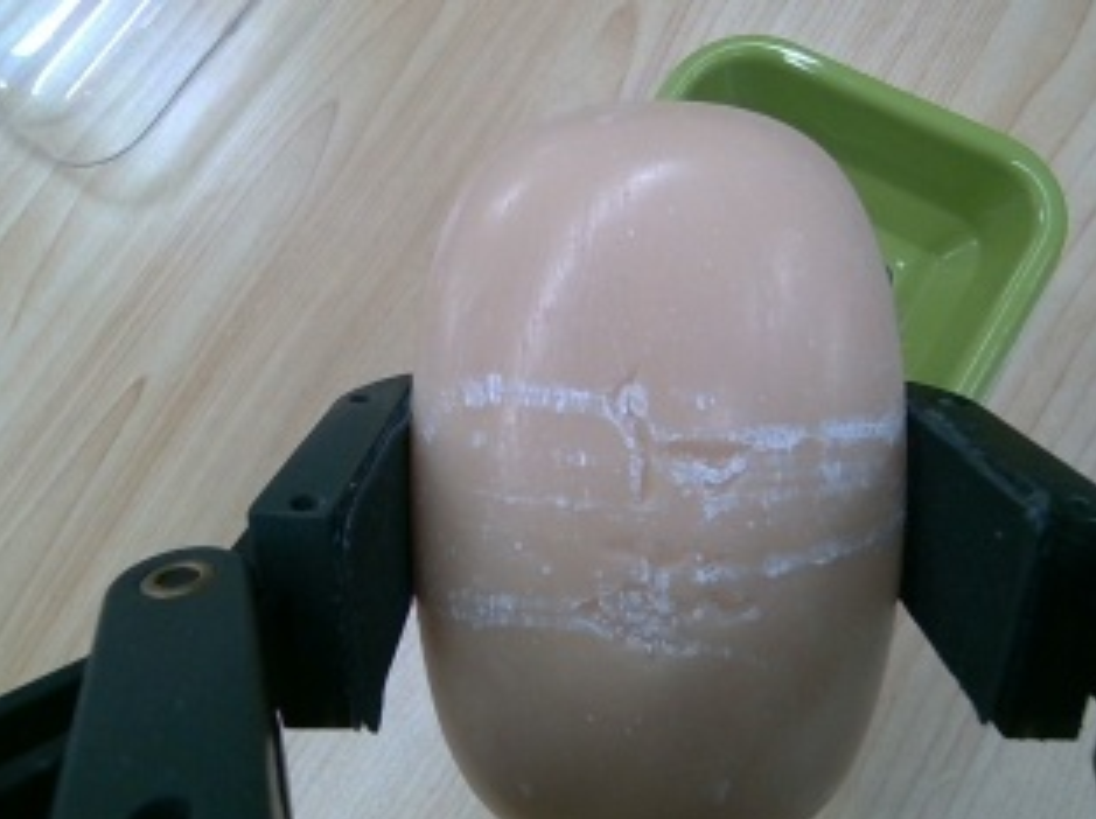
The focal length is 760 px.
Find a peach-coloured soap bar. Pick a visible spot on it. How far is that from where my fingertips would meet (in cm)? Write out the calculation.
Where the fingertips would meet: at (635, 470), depth ≈ 11.4 cm
Peach-coloured soap bar: at (660, 421), depth ≈ 7.0 cm
Ahead = object depth - fingertip depth = 7.0 - 11.4 = -4.4 cm
Right of the fingertips ≈ -0.1 cm
Down from the fingertips ≈ -0.7 cm
Straight-line distance = √(ahead² + right² + down²) = √((-4.4)² + (-0.1)² + (-0.7)²) = 4.5 cm
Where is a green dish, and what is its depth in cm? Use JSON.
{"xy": [961, 190], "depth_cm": 17.4}
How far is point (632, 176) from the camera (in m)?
0.077
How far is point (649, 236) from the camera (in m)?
0.075
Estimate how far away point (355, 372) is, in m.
0.210
